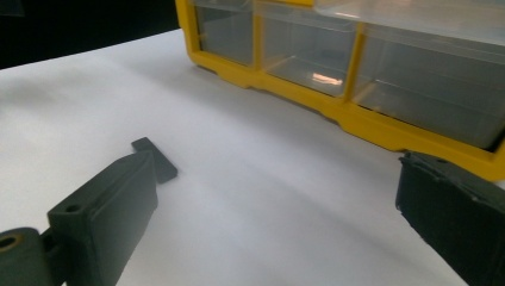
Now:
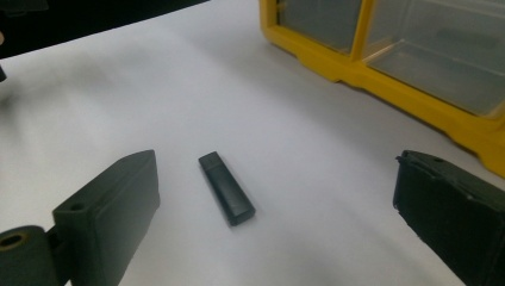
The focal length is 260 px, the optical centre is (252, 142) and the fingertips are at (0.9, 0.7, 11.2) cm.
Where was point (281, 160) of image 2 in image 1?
[201, 140]
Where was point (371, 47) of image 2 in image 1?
[268, 60]
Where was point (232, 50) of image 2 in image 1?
[164, 71]
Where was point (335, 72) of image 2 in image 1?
[245, 80]
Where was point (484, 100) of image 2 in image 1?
[336, 86]
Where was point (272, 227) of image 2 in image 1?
[191, 181]
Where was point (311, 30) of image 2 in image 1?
[226, 52]
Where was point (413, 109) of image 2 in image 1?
[299, 99]
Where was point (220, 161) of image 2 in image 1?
[150, 142]
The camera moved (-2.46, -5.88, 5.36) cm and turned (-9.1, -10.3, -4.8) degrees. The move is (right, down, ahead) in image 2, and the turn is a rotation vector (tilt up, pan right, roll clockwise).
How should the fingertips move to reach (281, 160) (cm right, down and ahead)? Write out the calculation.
Match in image 1: (201, 140)
Lens distortion: small
Corrected for the turn = (201, 140) rotated by (9.1, 10.3, 4.8) degrees = (250, 96)
Disparity in y = 96 - 160 = -64 px
Pixels from centre = 96 - 142 = -46 px
Depth = (focal length * move down - pixels from centre * move ahead) / disparity = (260 * (-5.88) - (-46) * 5.36) / (-64) = (-1528.8 - (-246.56)) / (-64) = -1282.24 / (-64) = 20.0 cm
Right of the camera = (x - centre x) * depth / focal length = (281 - 252) * 20.0 / 260 = 2.2 cm
Down from the camera = (y - centre y) * depth / focal length = (160 - 142) * 20.0 / 260 = 1.4 cm
From the fingertips = (right, down, depth) - fingertips = (2.2, 1.4, 20.0) - (0.9, 0.7, 11.2) = (1.3, 0.7, 8.8) cm
Between the fingers? no
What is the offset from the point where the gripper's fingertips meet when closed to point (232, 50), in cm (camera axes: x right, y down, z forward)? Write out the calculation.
Match in image 1: (164, 71)
Lens distortion: small
Corrected for the turn = (164, 71) rotated by (9.1, 10.3, 4.8) degrees = (218, 23)
Disparity in y = 23 - 50 = -27 px
Pixels from centre = 23 - 142 = -119 px
Depth = (focal length * move down - pixels from centre * move ahead) / disparity = (260 * (-5.88) - (-119) * 5.36) / (-27) = (-1528.8 - (-637.84)) / (-27) = -890.96 / (-27) = 33.0 cm
Right of the camera = (x - centre x) * depth / focal length = (232 - 252) * 33.0 / 260 = -2.5 cm
Down from the camera = (y - centre y) * depth / focal length = (50 - 142) * 33.0 / 260 = -11.7 cm
From the fingertips = (right, down, depth) - fingertips = (-2.5, -11.7, 33.0) - (0.9, 0.7, 11.2) = (-3.4, -12.4, 21.8) cm
Between the fingers? no
